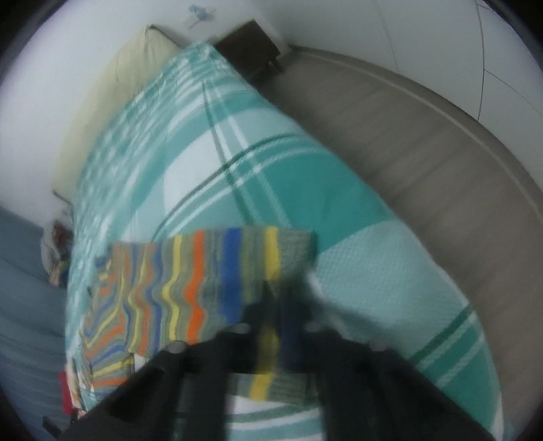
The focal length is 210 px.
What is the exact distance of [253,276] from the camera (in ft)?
0.366

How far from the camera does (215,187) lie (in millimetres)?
159

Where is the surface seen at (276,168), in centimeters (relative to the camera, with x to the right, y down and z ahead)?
(0.1, -4.4, 13.7)

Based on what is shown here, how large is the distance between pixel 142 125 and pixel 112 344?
2.725 ft

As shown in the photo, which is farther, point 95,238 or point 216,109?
point 95,238

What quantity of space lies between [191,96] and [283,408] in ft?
1.593

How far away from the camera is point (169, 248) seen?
0.522ft

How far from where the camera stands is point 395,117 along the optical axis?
60.5cm

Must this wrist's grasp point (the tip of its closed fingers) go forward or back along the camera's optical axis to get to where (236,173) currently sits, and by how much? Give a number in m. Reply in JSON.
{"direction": "forward", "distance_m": 0.024}

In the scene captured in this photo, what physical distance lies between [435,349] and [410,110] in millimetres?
864

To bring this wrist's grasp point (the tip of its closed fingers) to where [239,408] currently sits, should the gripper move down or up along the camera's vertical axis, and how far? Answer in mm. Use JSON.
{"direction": "down", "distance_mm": 74}

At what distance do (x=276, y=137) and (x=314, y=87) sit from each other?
1.048 metres

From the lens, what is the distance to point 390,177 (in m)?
0.560

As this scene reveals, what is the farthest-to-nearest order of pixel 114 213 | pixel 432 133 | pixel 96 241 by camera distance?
1. pixel 432 133
2. pixel 96 241
3. pixel 114 213

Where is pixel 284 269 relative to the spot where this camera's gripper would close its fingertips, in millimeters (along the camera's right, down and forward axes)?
(4, -18, -24)

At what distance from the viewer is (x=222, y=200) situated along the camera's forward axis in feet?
0.489

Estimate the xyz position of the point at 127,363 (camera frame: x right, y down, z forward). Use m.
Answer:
(-0.186, 0.166, 0.178)

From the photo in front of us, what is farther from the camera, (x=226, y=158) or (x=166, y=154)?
(x=166, y=154)

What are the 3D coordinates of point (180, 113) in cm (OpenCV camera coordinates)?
(-16.8, -21.5, 30.5)

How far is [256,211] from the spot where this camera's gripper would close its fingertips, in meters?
0.052

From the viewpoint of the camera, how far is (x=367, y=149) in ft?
2.066

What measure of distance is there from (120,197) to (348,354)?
0.498 metres

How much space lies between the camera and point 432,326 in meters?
0.074

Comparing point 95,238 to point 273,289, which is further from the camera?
point 95,238

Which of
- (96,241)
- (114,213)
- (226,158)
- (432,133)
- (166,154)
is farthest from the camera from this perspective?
(432,133)

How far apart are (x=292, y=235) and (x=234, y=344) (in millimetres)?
62

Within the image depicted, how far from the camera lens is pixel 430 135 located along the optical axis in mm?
511
